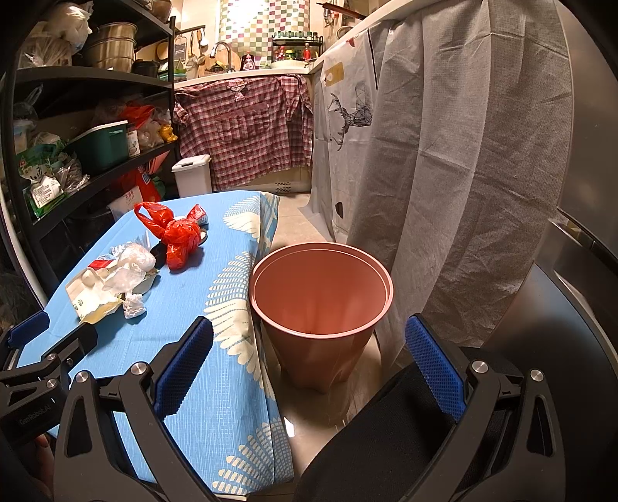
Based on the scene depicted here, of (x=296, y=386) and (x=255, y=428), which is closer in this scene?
(x=255, y=428)

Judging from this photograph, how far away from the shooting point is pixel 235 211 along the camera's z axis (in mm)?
565

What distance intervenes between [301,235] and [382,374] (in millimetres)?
730

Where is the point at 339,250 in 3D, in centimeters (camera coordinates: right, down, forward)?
(6.5, -0.7, 49.8)

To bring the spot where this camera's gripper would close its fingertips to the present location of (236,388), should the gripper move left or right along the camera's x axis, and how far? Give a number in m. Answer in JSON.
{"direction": "left", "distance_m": 0.076}

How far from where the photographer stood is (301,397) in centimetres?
47.3

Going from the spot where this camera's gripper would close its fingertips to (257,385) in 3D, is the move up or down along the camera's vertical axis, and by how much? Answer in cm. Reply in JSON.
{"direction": "down", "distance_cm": 11.4}

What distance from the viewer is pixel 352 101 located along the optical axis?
1.724 feet

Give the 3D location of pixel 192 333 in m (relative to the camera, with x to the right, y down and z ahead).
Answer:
(-0.052, 0.036, 0.093)

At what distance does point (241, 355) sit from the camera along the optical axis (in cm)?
24.3

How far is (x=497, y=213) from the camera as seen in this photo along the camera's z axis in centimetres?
20.8

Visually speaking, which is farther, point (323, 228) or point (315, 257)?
point (323, 228)

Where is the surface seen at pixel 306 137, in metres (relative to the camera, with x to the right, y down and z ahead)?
(-0.016, -0.673, 1.262)

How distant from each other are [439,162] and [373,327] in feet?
0.889

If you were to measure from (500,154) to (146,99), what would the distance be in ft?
5.270

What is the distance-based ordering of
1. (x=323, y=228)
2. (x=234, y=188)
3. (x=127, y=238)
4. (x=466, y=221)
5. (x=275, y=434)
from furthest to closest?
(x=234, y=188), (x=323, y=228), (x=127, y=238), (x=466, y=221), (x=275, y=434)

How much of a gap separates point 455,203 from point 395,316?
0.279m

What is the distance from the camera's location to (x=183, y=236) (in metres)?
0.361

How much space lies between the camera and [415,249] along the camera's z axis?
1.331ft

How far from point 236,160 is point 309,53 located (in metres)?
1.029

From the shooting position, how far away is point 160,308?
0.292 meters

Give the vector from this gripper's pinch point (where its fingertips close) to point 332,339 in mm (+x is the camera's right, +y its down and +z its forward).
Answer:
(30, 78, 172)

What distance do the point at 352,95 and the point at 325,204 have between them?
1.908 feet

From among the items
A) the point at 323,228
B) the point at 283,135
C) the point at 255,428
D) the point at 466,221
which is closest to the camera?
the point at 255,428

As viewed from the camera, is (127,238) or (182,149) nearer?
(127,238)

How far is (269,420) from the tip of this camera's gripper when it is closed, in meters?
0.181

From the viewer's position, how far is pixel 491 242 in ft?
0.726
